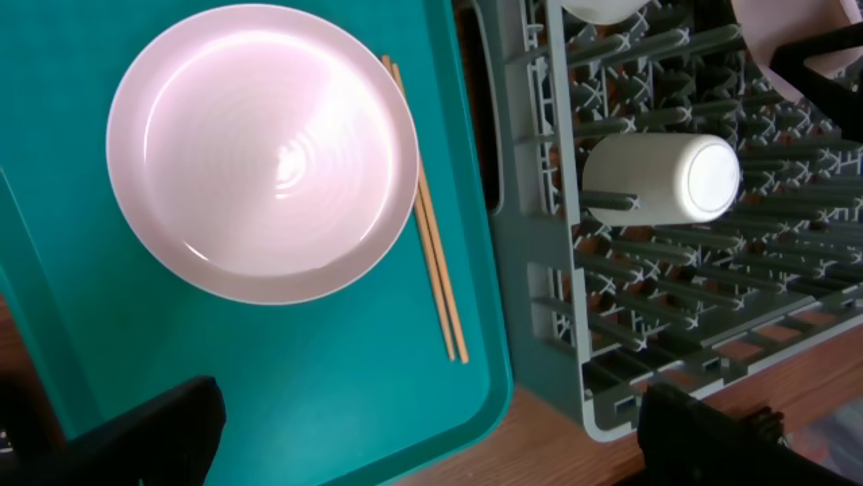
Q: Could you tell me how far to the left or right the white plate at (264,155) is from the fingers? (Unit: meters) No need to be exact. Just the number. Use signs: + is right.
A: -0.11
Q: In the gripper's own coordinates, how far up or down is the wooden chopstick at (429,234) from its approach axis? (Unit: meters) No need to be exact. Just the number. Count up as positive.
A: -0.07
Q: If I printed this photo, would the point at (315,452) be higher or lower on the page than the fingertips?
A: lower
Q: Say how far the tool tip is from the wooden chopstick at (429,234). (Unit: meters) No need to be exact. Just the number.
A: 0.25
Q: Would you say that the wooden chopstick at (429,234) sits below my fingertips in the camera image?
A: no
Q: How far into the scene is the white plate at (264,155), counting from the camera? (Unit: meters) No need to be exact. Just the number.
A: 0.29
